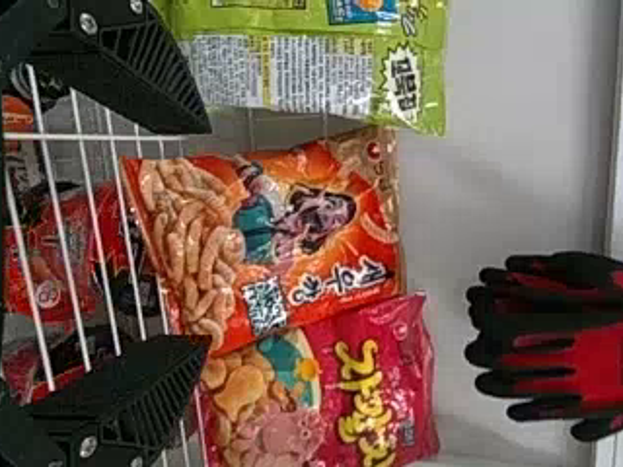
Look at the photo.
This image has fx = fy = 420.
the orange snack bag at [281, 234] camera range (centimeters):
34
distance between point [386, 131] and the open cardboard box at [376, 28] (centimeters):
no open cardboard box in this image
